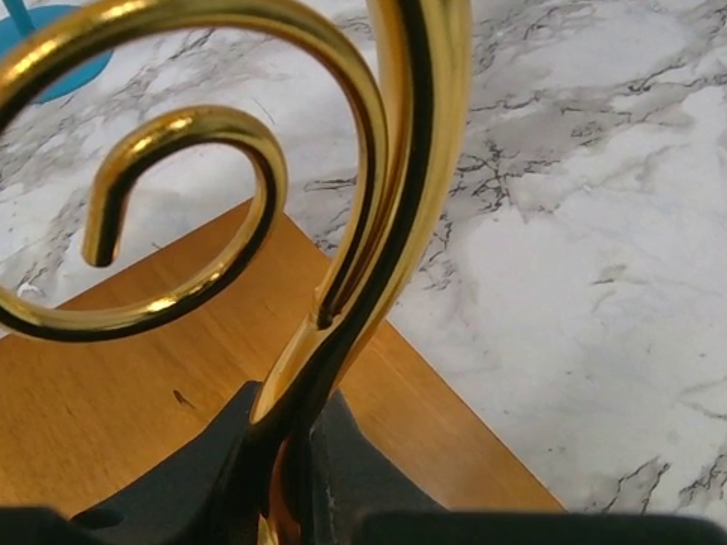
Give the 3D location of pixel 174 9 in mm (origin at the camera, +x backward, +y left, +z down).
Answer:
(-80, 23, -32)

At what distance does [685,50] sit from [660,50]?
0.036 feet

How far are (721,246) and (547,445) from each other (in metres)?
0.104

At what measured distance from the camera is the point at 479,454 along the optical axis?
0.170 metres

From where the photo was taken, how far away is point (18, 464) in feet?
0.529

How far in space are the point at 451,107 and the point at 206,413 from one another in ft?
0.388

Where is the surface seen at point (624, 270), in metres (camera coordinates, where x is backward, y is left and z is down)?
(-0.233, -0.090, 0.000)

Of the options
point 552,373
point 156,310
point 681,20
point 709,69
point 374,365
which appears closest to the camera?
point 156,310

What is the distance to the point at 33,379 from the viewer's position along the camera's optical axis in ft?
0.574

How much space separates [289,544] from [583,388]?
0.119m

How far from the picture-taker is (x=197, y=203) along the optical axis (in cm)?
25.2

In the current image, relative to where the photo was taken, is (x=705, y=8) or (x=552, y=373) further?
(x=705, y=8)

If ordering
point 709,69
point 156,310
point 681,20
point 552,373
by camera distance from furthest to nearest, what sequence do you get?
point 681,20 → point 709,69 → point 552,373 → point 156,310

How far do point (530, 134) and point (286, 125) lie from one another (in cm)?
10.1

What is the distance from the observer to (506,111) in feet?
0.925

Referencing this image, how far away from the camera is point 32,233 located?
0.243 metres

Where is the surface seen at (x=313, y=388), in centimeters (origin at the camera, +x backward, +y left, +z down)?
(-10.5, 0.8, 1.9)

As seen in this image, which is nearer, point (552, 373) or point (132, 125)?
point (552, 373)

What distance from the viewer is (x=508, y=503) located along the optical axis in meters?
0.162

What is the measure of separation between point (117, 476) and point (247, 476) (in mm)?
76

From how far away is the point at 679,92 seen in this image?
0.288m

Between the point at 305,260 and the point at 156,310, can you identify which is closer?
the point at 156,310

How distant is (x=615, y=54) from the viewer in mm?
304
